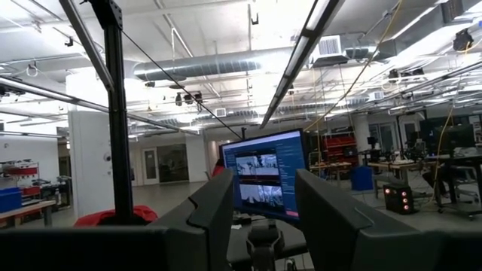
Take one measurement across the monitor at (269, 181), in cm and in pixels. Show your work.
True size ≈ 41.5 cm
Edges: (261, 137), (276, 218)
Apparent size = √((276 - 261)² + (218 - 137)²) = 82 px
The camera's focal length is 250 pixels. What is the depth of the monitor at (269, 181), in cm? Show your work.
Depth = focal length × true size / apparent size = 250 × 41.5 / 82 = 126.5 cm
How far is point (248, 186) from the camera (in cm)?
141.6
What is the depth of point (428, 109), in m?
5.508
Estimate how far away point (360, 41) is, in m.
3.750
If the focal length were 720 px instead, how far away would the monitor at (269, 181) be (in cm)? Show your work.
Depth = focal length × true size / apparent size = 720 × 41.5 / 82 = 364.4 cm
